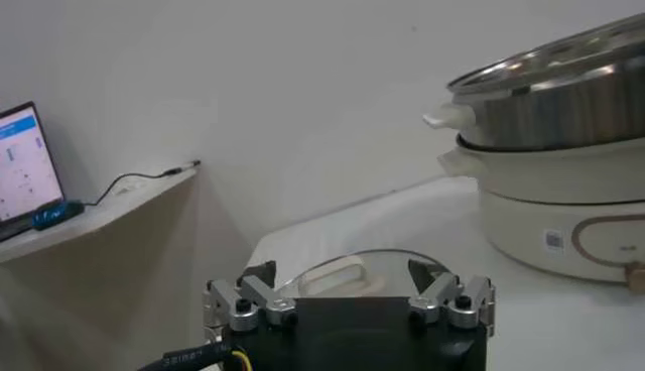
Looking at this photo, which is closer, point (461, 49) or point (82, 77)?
point (461, 49)

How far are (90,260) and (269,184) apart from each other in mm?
533

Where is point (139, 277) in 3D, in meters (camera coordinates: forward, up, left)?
(0.871, -0.236, 0.493)

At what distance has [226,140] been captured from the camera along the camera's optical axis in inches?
29.81

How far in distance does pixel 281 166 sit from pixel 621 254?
61.1 cm

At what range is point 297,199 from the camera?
79.0cm

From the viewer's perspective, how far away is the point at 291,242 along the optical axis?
698mm

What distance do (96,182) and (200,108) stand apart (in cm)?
33.4

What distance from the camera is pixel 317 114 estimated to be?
2.394 feet

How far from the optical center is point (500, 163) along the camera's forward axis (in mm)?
341

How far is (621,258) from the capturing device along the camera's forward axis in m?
0.291

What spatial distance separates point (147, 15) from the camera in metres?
0.690

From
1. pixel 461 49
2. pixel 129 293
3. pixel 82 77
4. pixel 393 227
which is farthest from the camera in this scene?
pixel 129 293

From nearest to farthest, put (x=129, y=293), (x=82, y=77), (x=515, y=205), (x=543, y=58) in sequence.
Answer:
(x=515, y=205) < (x=543, y=58) < (x=82, y=77) < (x=129, y=293)

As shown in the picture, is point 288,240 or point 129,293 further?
point 129,293

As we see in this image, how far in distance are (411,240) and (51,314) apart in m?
1.018

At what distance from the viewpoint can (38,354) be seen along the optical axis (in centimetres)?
95.9

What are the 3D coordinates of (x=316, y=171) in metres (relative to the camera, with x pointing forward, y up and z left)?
(0.768, 0.039, 0.020)

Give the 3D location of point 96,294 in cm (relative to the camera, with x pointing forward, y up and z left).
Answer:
(89.3, -28.9, 62.5)

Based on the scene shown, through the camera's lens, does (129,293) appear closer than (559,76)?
No

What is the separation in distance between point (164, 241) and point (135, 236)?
3.01 inches

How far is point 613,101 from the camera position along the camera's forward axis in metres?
0.251

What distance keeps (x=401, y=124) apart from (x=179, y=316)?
0.767m
